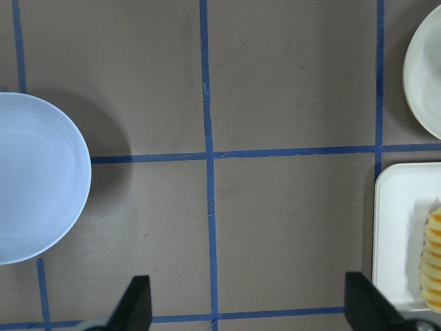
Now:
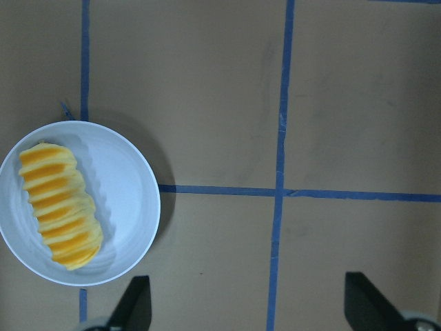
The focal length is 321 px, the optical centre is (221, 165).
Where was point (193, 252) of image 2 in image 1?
[137, 216]
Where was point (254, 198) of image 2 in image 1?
[187, 162]
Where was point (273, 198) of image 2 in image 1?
[204, 161]
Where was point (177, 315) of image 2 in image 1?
[128, 275]
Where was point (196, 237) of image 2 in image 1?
[138, 202]
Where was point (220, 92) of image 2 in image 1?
[147, 68]
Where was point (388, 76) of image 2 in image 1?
[297, 42]
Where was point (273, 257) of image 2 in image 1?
[209, 214]
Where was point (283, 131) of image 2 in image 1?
[208, 99]
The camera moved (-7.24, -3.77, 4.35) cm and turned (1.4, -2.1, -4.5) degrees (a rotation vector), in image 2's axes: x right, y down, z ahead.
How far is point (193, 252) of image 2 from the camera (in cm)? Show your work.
In image 1: (137, 216)
Lens distortion: small
With the camera's turn undone = (137, 216) rotated by (-1.4, 2.1, 4.5) degrees = (145, 217)
Disparity in x = 145 − 193 = -48 px
Pixels from centre = 145 − 221 = -76 px
Depth = (focal length × move right − pixels from centre × move ahead) ÷ disparity = (321 × (-7.24) − (-76) × 4.35) ÷ (-48) = (-2324.04 − (-330.6)) ÷ (-48) = -1993.44 ÷ (-48) = 41.5 cm
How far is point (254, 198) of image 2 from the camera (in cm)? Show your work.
In image 1: (187, 162)
Lens distortion: small
With the camera's turn undone = (187, 162) rotated by (-1.4, 2.1, 4.5) degrees = (199, 168)
Disparity in x = 199 − 254 = -55 px
Pixels from centre = 199 − 221 = -22 px
Depth = (focal length × move right − pixels from centre × move ahead) ÷ disparity = (321 × (-7.24) − (-22) × 4.35) ÷ (-55) = (-2324.04 − (-95.7)) ÷ (-55) = -2228.34 ÷ (-55) = 40.5 cm
